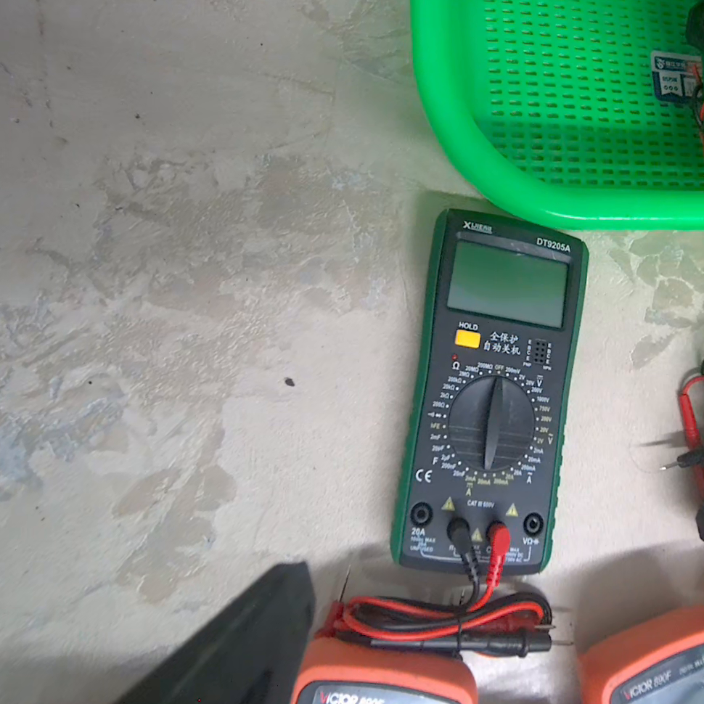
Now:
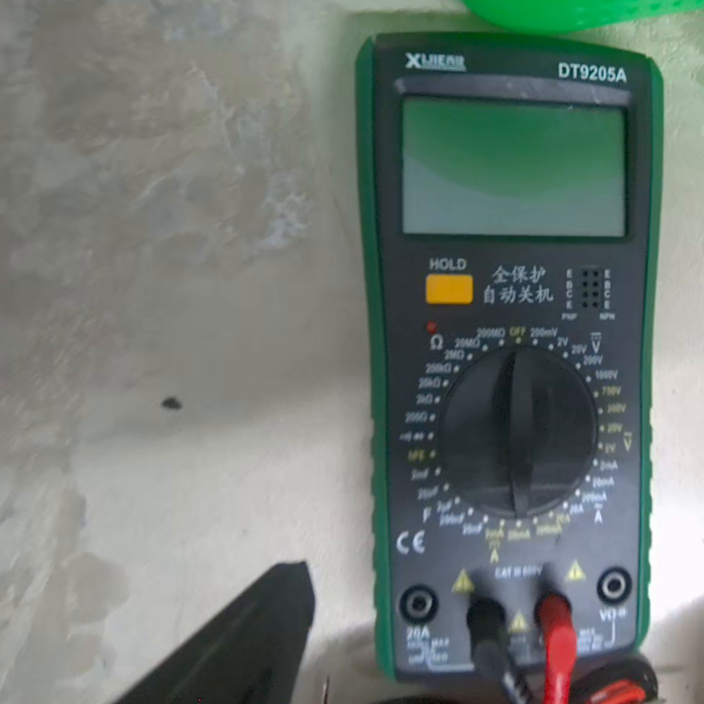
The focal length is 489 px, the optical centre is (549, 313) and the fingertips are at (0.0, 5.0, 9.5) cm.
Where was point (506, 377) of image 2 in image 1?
[489, 391]
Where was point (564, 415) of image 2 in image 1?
[517, 418]
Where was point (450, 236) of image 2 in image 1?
[471, 312]
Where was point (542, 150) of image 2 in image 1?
[523, 277]
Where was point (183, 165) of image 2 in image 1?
[326, 251]
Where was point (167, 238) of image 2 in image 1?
[308, 289]
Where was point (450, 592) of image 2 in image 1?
[440, 510]
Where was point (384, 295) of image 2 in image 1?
[432, 336]
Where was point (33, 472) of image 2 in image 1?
[199, 410]
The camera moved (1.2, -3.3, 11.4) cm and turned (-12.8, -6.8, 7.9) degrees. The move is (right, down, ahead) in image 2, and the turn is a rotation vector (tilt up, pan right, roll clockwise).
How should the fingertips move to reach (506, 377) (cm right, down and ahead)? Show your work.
Match in image 1: (489, 391)
Lens distortion: small
With the camera's turn undone = (489, 391) rotated by (12.8, 6.8, -7.9) degrees = (551, 285)
Parallax in y = 285 − 377 = -92 px
Pixels from centre = 285 − 313 = -28 px
Depth = (focal length × move down − pixels from centre × move ahead) ÷ parallax = (489 × (-3.3) − (-28) × 11.4) ÷ (-92) = (-1613.7 − (-319.2)) ÷ (-92) = -1294.5 ÷ (-92) = 14.1 cm
Right of the camera = (x − centre x) × depth ÷ focal length = (506 − 549) × 14.1 ÷ 489 = -1.2 cm
Down from the camera = (y − centre y) × depth ÷ focal length = (377 − 313) × 14.1 ÷ 489 = 1.8 cm
Offset = (right, down, depth) − fingertips = (-1.2, 1.8, 14.1) − (0.0, 5.0, 9.5) = (-1.2, -3.2, 4.6) cm
Between the fingers? no
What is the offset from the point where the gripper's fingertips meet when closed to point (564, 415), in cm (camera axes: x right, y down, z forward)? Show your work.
Match in image 1: (517, 418)
Lens distortion: small
With the camera's turn undone = (517, 418) rotated by (12.8, 6.8, -7.9) degrees = (582, 307)
Parallax in y = 307 − 415 = -108 px
Pixels from centre = 307 − 313 = -6 px
Depth = (focal length × move down − pixels from centre × move ahead) ÷ parallax = (489 × (-3.3) − (-6) × 11.4) ÷ (-108) = (-1613.7 − (-68.4)) ÷ (-108) = -1545.3 ÷ (-108) = 14.3 cm
Right of the camera ≈ 0.4 cm
Down from the camera ≈ 2.8 cm
Offset = (right, down, depth) − fingertips = (0.4, 2.8, 14.3) − (0.0, 5.0, 9.5) = (0.4, -2.2, 4.8) cm
Between the fingers? no
